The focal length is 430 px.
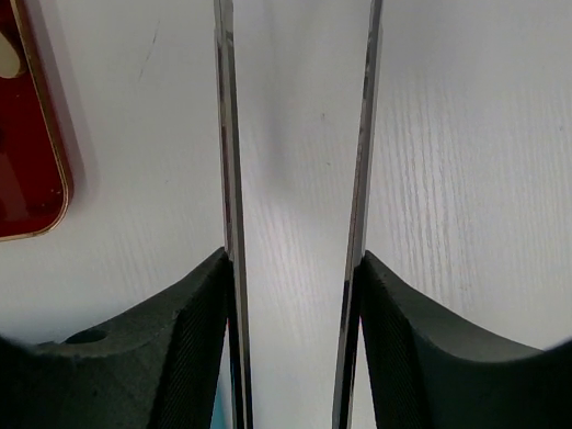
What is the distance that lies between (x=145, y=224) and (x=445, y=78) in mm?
208

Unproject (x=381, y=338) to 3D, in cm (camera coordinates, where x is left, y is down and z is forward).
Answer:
(-2.2, 2.8, 9.7)

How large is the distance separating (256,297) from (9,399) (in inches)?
9.95

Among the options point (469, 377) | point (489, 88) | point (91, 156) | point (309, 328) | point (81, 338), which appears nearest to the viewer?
point (469, 377)

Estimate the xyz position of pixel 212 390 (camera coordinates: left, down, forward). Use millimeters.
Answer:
(19, 45, 113)

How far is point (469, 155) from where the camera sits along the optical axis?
10.13 inches

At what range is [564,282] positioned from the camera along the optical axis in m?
0.27

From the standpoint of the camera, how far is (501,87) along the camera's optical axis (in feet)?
0.81

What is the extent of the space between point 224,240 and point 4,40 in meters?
0.17

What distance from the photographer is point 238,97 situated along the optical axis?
25.8 centimetres

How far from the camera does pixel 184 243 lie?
0.28m

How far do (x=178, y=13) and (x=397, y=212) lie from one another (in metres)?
0.18

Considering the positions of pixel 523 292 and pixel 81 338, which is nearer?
pixel 81 338

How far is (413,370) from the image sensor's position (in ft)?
0.23

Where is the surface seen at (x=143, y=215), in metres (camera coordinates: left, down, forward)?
(0.092, 0.001, 0.281)

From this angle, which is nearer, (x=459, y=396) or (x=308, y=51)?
(x=459, y=396)

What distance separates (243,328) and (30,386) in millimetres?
260

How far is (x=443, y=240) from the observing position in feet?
0.89

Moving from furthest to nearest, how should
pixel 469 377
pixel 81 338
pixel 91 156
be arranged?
pixel 91 156
pixel 81 338
pixel 469 377

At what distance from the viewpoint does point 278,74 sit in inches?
9.95

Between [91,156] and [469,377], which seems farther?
[91,156]

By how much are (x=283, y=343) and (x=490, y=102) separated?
205 mm

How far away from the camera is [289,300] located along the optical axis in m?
0.29
